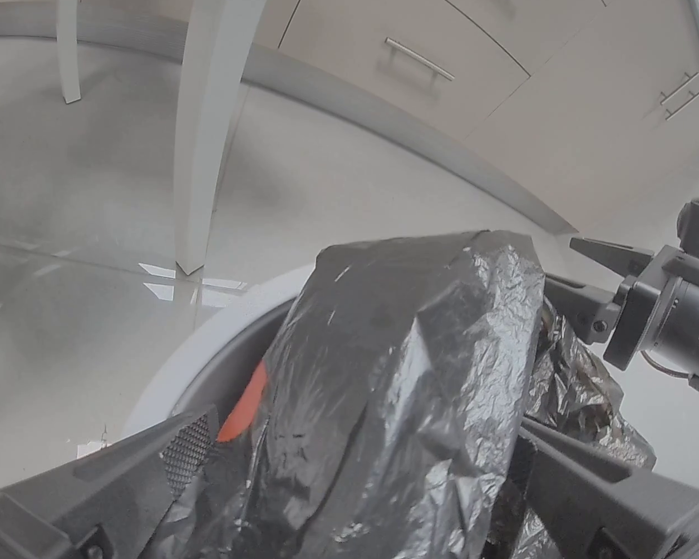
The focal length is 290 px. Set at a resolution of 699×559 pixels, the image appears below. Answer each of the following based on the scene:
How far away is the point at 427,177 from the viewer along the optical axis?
0.69 m

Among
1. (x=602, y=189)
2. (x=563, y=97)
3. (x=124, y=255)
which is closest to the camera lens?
(x=124, y=255)

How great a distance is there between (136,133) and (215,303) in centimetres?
29.6

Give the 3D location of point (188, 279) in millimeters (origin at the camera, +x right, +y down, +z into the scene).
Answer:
(-187, 1, 307)

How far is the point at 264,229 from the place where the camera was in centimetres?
38.8

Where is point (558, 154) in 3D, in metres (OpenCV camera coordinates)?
(0.567, -0.333, 0.634)

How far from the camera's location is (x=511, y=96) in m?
0.50

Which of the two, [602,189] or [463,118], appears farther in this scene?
[602,189]

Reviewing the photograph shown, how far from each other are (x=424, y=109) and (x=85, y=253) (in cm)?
63.4

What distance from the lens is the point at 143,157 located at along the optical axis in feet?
1.09

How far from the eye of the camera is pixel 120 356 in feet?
0.78

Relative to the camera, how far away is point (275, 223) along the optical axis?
1.315 feet

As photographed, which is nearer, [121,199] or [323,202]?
[121,199]

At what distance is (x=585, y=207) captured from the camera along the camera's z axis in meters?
0.83

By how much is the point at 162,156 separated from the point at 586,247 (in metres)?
0.52

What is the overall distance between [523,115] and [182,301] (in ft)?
2.45

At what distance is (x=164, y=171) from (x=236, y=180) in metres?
0.11

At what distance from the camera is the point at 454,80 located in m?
0.47

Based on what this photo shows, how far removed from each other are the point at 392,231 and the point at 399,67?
31.3cm

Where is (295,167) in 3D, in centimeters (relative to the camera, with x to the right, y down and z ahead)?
(-9.3, -19.3, 46.9)

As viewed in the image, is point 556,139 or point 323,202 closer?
point 323,202

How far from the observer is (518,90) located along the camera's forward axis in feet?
1.58

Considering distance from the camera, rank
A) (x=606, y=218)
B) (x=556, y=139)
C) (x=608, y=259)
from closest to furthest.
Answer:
(x=608, y=259), (x=556, y=139), (x=606, y=218)
